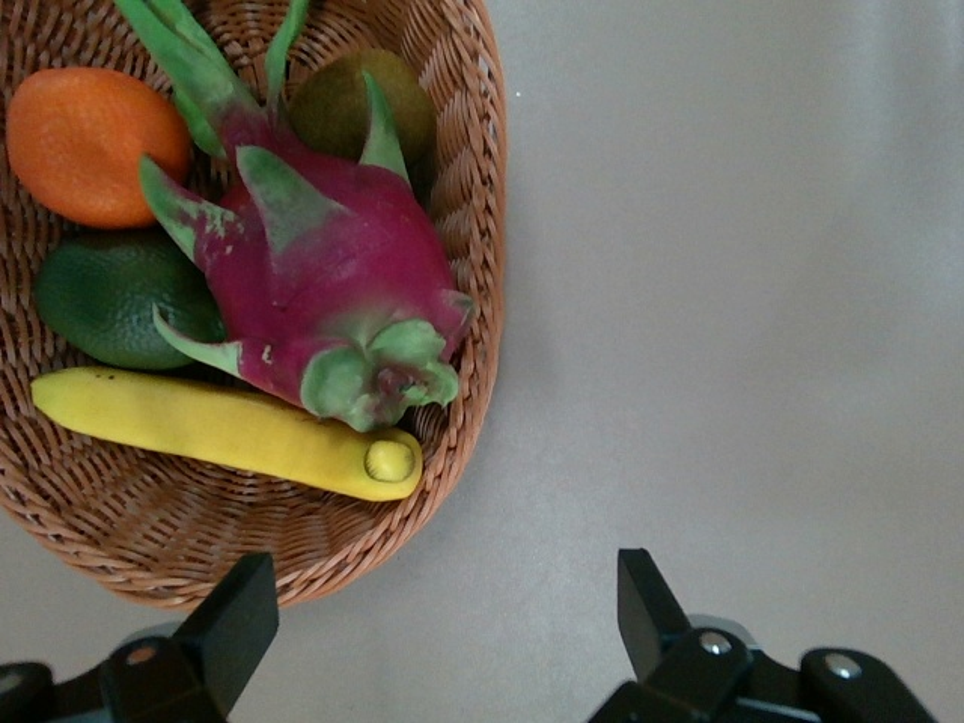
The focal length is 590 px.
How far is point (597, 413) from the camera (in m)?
0.325
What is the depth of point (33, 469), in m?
0.262
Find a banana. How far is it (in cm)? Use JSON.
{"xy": [226, 430], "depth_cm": 26.3}
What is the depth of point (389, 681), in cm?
32.4
